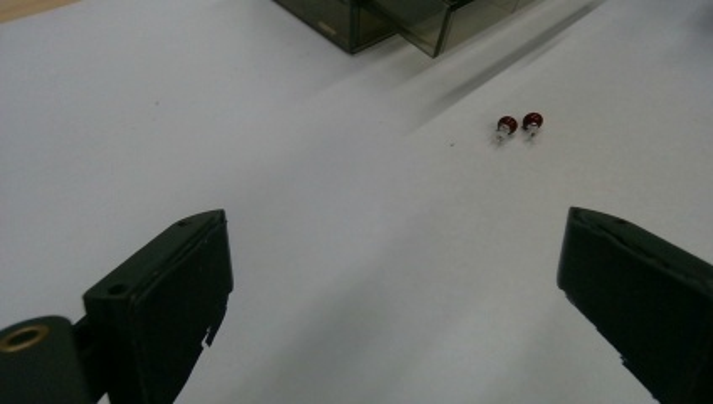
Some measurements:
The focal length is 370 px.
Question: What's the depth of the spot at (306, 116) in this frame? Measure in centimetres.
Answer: 22.6 cm

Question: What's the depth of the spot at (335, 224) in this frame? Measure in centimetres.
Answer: 18.2 cm

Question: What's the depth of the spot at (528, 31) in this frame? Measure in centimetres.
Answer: 29.3 cm

